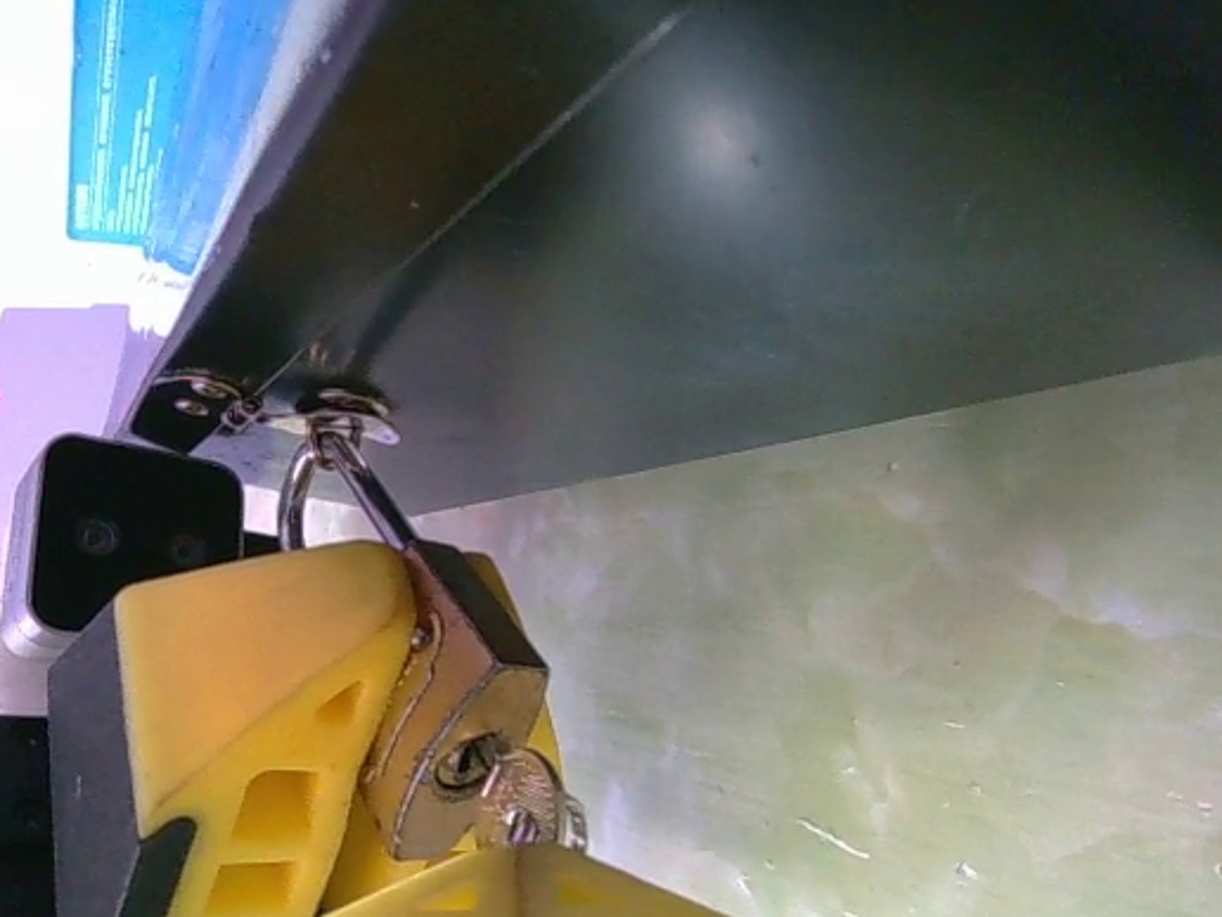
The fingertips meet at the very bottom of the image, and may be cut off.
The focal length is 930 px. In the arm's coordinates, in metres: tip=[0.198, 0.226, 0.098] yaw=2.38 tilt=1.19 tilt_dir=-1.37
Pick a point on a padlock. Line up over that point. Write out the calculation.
Padlock: at (453, 683)
Going straight down, the gripper lands at: (1061, 805)
Offset right in the image ≈ -0.009 m
Offset up in the image ≈ 0.021 m
Image right, in the arm's axes = (cos(yaw), sin(yaw)) = (cos(2.38), sin(2.38)) = (-0.724, 0.690)
Image up, in the arm's axes = (-sin(yaw), cos(yaw)) = (-0.690, -0.724)
Move = offset right × image right + offset up × image up = -0.009 × (-0.724, 0.690) + 0.021 × (-0.690, -0.724) = (-0.008, -0.021) m
New position = tip + move = (0.198, 0.226) + (-0.008, -0.021) = (0.190, 0.205) m
Length of the move = √((-0.008)² + (-0.021)²) = 0.022 m
Lined up to begin with (within 0.02 m)? 0.022 ≥ 0.02, so no
